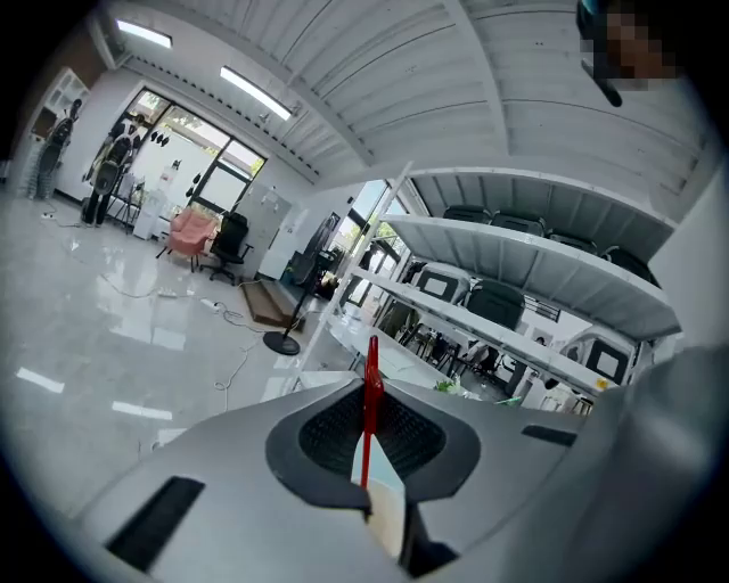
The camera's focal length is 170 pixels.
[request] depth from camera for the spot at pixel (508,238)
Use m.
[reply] 0.610 m, roughly.
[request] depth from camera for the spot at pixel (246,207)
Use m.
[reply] 2.649 m, roughly.
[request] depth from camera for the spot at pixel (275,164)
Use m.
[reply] 2.900 m, roughly.
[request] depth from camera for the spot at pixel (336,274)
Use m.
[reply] 4.719 m, roughly.
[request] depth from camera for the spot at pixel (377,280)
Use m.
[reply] 1.002 m, roughly.
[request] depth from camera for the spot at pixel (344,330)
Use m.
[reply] 1.039 m, roughly.
